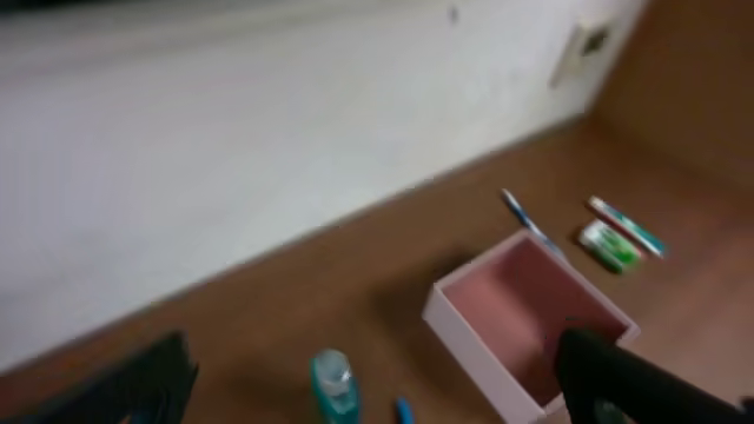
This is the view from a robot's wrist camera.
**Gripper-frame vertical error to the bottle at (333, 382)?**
22.4 centimetres down

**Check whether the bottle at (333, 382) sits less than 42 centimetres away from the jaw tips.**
Yep

